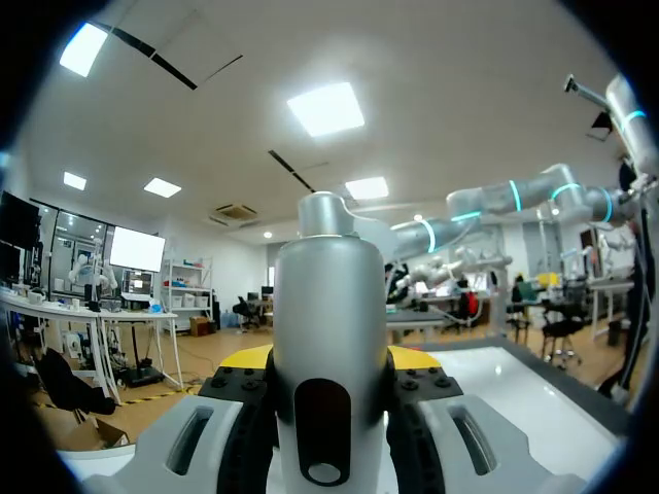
### what depth is the point at column 330, row 83 at
Answer in meters.
roughly 1.47 metres

### From the camera, how far is the point at column 232, row 127 (meters)?
roughly 1.86 metres

### I want to know how far the point at column 419, row 306 is from the camera. Answer in meters.
roughly 2.04 metres

### the point at column 301, row 138 vs the point at column 252, row 313, which is further away
the point at column 252, row 313

### What's the distance from my viewpoint to the point at column 457, row 146 (meters)?
roughly 2.21 metres

### distance from camera to the point at column 396, row 97 (meters)?
roughly 1.60 metres

